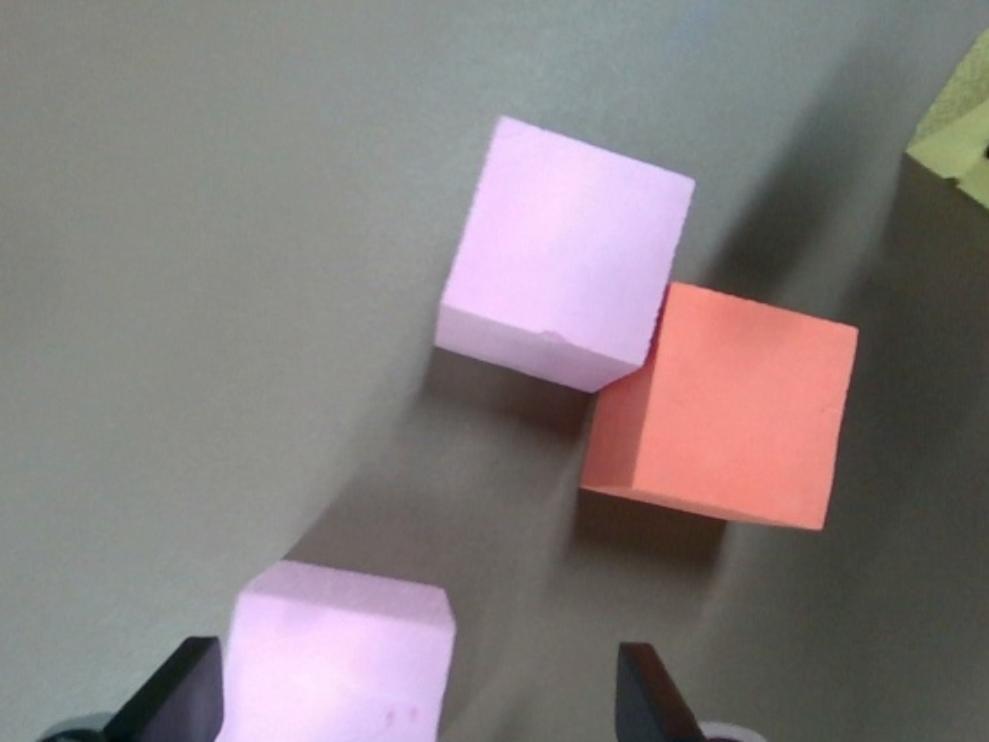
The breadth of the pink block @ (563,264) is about 6 cm.
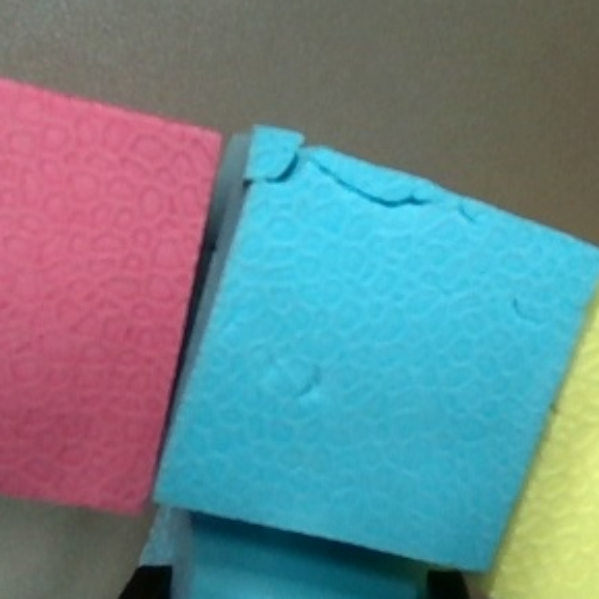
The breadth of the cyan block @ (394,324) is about 6 cm.
